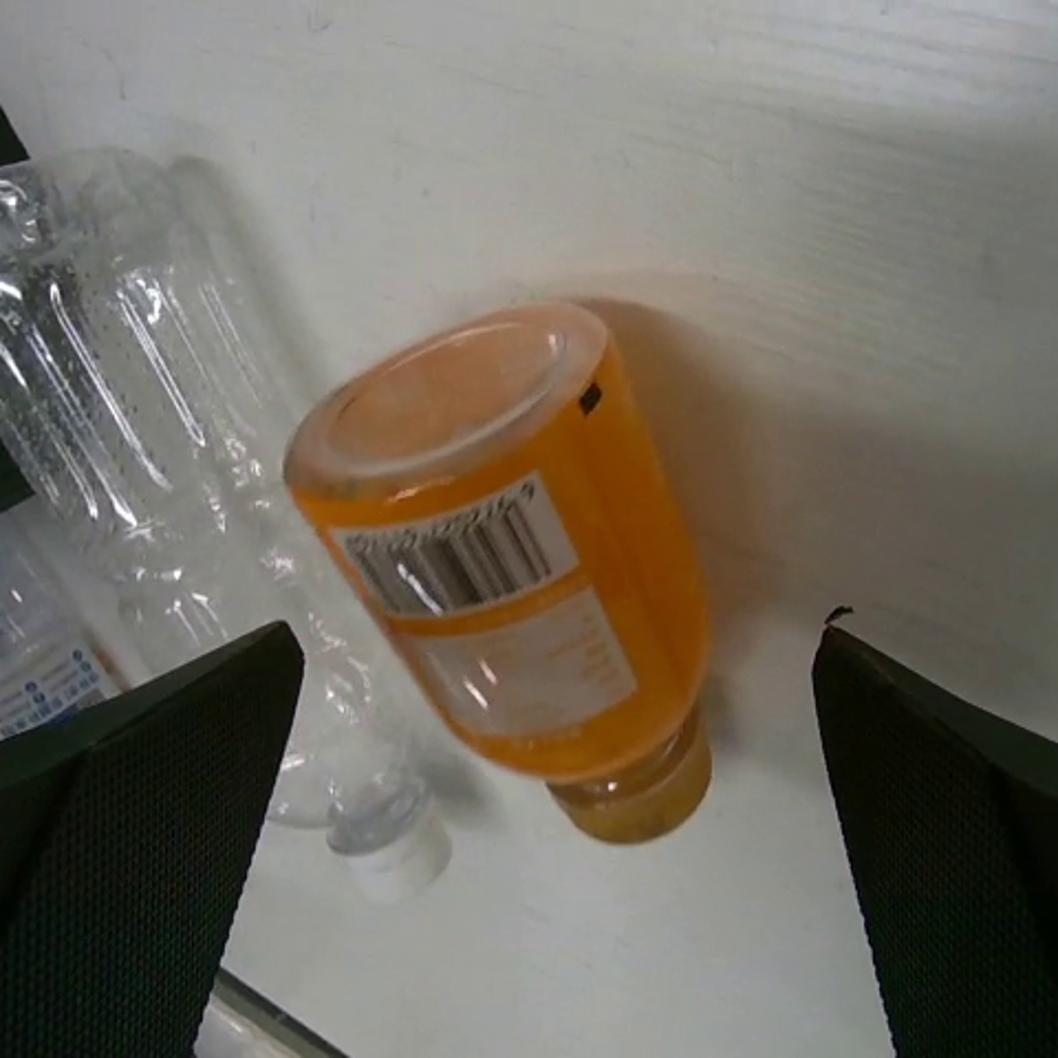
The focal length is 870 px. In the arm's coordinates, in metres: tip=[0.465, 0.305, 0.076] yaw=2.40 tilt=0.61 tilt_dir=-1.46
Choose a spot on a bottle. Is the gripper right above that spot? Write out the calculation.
Bottle: pixel (481, 483)
Spot straight below the gripper: (554, 638)
Error right in the image: about -0.009 m
Error up in the image: about 0.030 m
Image right, in the arm's axes = (cos(yaw), sin(yaw)) = (cos(2.40), sin(2.40)) = (-0.737, 0.675)
Image up, in the arm's axes = (-sin(yaw), cos(yaw)) = (-0.675, -0.737)
Move = error right * image right + error up * image up = -0.009 * (-0.737, 0.675) + 0.030 * (-0.675, -0.737) = (-0.014, -0.028) m
New position = tip + move = (0.465, 0.305) + (-0.014, -0.028) = (0.451, 0.277) m
Length of the move = sqrt((-0.014)^2 + (-0.028)^2) = 0.031 m
Lined up (within 0.02 m)? 0.031 >= 0.02, so no
